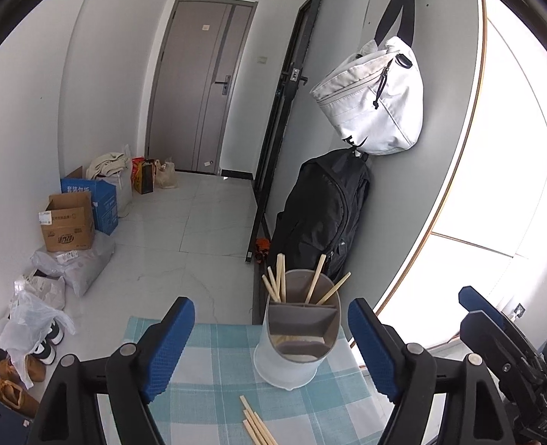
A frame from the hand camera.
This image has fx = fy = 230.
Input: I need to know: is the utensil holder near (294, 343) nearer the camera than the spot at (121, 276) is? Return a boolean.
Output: true
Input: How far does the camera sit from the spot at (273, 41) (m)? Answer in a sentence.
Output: Measured from the camera, the spot at (273, 41) is 1.855 meters away.
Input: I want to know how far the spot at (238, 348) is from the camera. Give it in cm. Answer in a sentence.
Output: The estimated depth of the spot at (238, 348) from the camera is 37.9 centimeters.
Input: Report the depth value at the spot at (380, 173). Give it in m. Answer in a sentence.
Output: The spot at (380, 173) lies at roughly 0.527 meters from the camera.
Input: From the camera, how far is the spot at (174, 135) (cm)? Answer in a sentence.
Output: From where the picture was taken, the spot at (174, 135) is about 221.6 centimeters away.
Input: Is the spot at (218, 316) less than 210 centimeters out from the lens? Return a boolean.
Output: true
